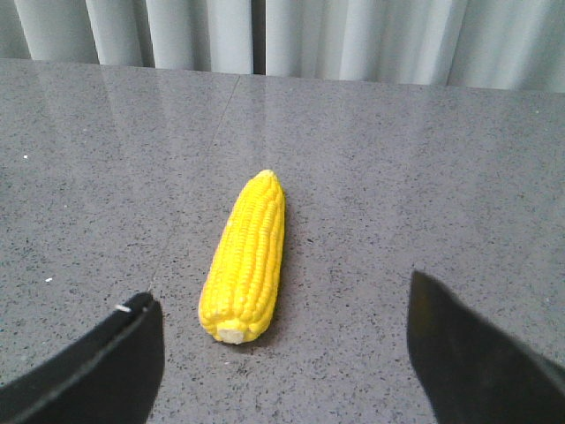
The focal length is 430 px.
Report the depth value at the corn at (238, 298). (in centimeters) around 27.8cm
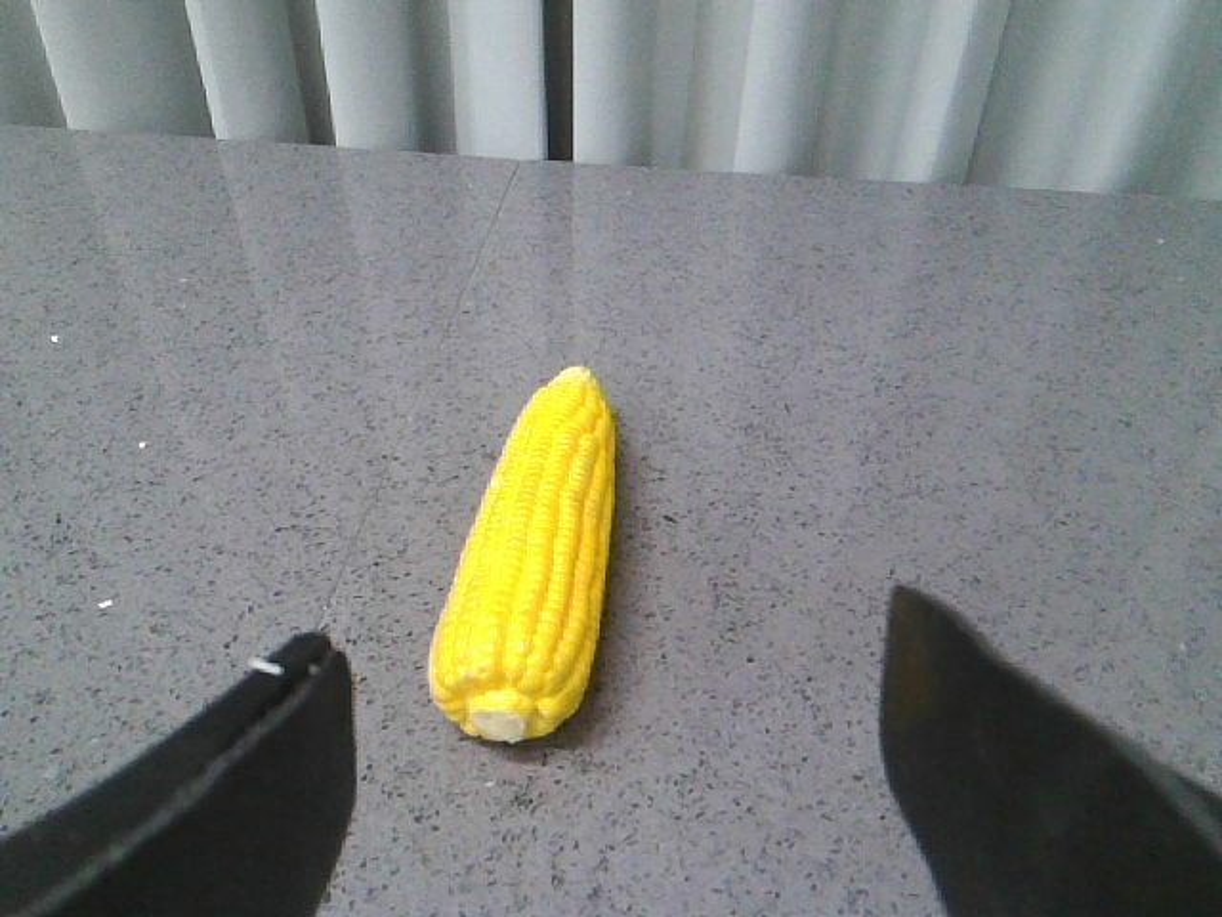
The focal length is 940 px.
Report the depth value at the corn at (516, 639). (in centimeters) around 27.9cm
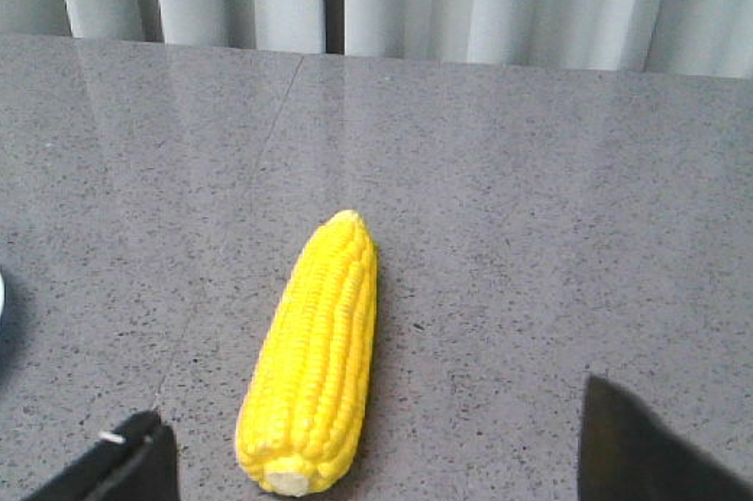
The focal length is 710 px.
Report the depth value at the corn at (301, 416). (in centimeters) around 27.9cm
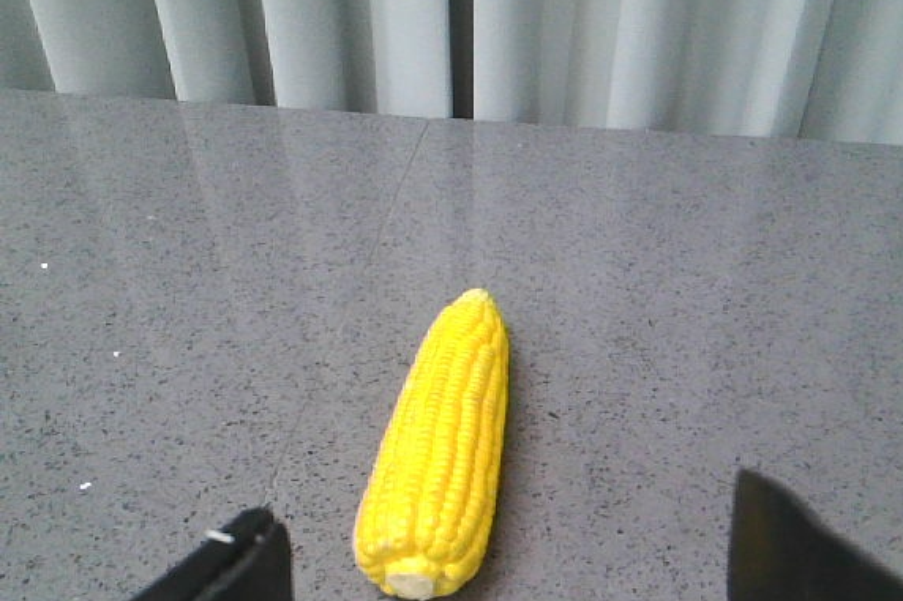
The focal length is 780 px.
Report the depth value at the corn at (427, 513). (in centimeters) around 27.9cm
